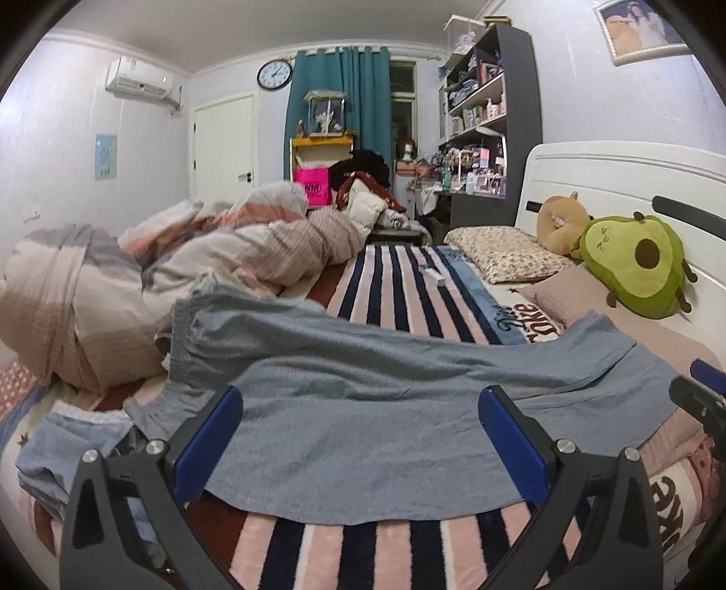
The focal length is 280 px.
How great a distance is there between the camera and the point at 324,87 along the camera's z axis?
2.253m

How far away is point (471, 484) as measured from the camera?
25.7 cm

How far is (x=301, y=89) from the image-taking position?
2258 mm

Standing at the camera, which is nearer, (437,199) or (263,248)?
(263,248)

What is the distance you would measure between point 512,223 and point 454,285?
0.891 metres

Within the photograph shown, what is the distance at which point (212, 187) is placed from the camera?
2.803m

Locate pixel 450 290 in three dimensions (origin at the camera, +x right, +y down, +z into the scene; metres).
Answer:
(0.281, -0.043, 0.830)

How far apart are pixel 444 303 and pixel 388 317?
181 mm

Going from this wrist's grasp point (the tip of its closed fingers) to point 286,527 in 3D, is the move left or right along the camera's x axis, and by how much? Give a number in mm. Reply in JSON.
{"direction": "left", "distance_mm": 76}

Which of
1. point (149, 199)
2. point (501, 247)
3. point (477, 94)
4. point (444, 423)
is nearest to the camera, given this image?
point (444, 423)

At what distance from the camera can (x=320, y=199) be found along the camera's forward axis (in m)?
2.607

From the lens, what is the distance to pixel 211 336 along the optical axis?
376 millimetres

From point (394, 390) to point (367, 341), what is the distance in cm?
9.4

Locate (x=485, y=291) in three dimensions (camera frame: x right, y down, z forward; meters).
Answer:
(0.393, -0.041, 0.807)

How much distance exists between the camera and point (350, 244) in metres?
1.038

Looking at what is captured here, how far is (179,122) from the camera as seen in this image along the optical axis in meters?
2.239

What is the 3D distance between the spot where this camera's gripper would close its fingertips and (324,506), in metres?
0.216

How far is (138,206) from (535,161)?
3.230 meters

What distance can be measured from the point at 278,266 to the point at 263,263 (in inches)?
1.80

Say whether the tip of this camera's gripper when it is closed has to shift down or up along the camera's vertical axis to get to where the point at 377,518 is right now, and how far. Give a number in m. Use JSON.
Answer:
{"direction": "down", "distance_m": 0.188}

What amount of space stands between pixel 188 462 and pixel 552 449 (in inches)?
4.56

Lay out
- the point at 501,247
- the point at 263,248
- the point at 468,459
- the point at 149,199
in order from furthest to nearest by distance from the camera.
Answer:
the point at 149,199
the point at 501,247
the point at 263,248
the point at 468,459

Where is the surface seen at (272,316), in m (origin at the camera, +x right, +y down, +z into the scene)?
(-0.139, 0.019, 0.424)

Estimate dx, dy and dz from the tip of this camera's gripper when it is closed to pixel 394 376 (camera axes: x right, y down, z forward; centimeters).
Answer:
(5.4, 8.0, 30.3)

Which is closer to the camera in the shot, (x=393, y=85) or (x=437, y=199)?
(x=437, y=199)

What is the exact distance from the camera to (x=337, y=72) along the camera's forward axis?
7.143 feet

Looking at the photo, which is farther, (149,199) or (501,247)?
(149,199)
